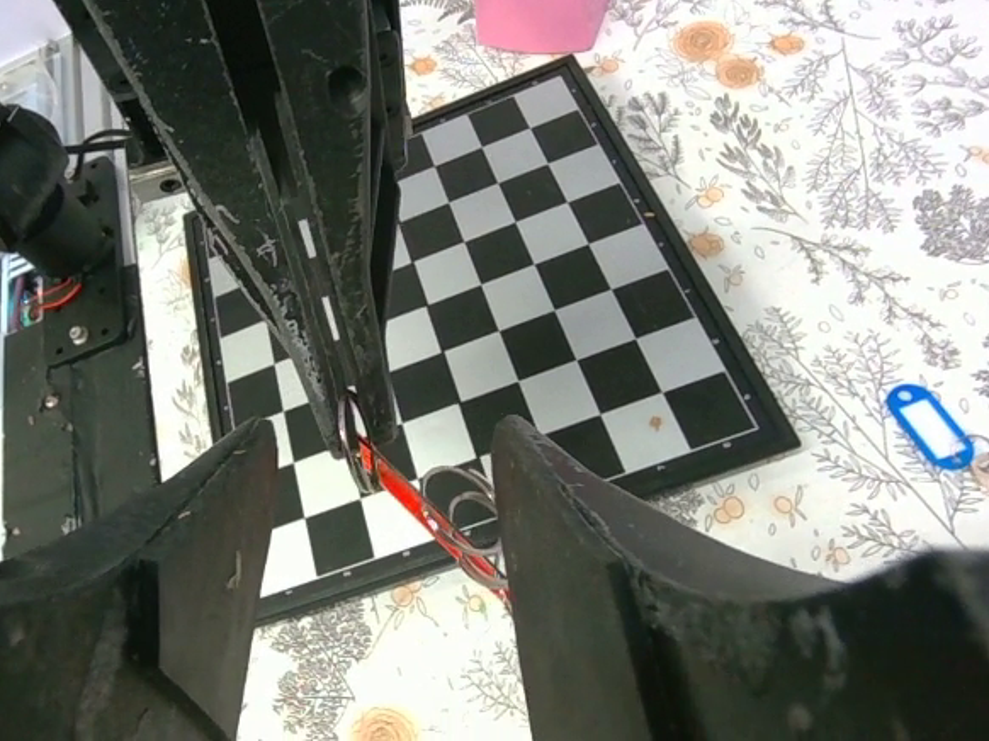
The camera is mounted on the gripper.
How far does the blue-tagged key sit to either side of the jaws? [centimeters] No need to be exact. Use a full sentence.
The left/right gap between the gripper fingers and the blue-tagged key measures 28 cm to the right.
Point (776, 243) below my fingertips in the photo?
No.
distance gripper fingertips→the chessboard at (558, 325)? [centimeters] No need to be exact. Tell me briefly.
The chessboard lies roughly 31 cm from the fingertips.
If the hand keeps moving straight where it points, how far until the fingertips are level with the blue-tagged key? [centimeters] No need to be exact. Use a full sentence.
In the pointing direction, the distance still to close between the jaws and the blue-tagged key is 12 cm.
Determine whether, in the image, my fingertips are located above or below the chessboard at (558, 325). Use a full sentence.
The fingertips appear below the chessboard at (558, 325) in the image.
